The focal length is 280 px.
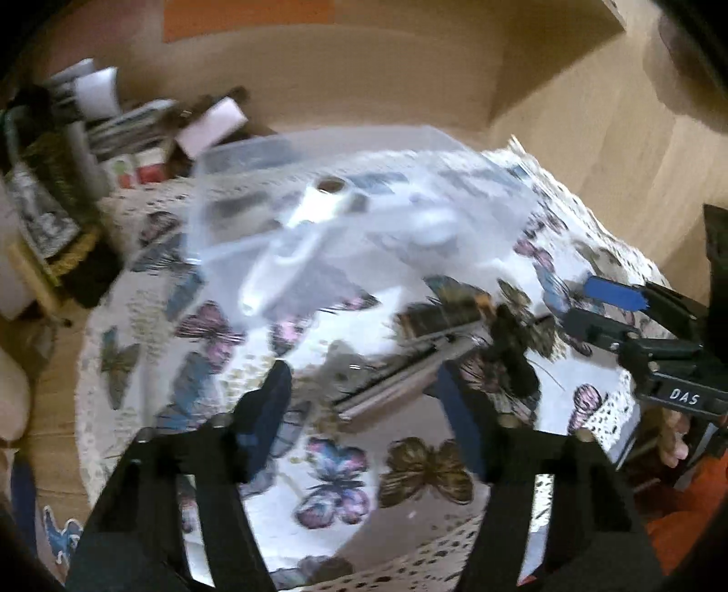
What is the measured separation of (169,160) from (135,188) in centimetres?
4.5

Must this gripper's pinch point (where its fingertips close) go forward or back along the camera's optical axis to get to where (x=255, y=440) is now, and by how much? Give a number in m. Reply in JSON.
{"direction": "back", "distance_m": 0.064}

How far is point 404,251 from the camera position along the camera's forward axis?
0.179 metres

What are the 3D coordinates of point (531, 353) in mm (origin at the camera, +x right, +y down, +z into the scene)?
(127, 45, 183)

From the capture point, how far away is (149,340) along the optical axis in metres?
0.154

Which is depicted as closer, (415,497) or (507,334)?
(415,497)

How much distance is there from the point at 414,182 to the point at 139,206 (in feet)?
1.045

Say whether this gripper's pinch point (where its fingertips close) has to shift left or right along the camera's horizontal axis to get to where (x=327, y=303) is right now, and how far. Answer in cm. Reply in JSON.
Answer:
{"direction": "left", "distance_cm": 2.5}

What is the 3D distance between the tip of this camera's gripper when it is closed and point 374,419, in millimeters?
39

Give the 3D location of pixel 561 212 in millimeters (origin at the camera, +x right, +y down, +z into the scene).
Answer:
(305, -127, 342)

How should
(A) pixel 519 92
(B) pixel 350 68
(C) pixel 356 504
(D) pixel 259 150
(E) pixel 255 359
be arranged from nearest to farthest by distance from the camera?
(C) pixel 356 504
(E) pixel 255 359
(D) pixel 259 150
(B) pixel 350 68
(A) pixel 519 92

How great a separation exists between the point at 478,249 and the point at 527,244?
0.105 metres

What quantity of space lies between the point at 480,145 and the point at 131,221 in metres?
0.571

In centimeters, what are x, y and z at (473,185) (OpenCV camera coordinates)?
(11.2, -11.1, 25.6)

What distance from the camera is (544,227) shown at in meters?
0.303

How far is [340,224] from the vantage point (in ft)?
0.451

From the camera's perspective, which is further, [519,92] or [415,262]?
[519,92]

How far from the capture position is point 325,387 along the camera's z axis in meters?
0.155

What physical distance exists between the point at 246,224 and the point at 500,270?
0.792 ft

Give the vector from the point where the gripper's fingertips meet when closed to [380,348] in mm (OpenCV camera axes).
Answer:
(10, 0, 45)

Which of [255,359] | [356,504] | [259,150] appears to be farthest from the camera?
[259,150]

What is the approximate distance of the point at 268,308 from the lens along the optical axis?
0.164 metres

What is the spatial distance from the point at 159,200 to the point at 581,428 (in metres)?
0.413

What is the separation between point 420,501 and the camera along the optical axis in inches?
4.55

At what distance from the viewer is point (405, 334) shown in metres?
0.175

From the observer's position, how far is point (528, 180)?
379mm

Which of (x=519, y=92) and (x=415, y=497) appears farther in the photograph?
(x=519, y=92)
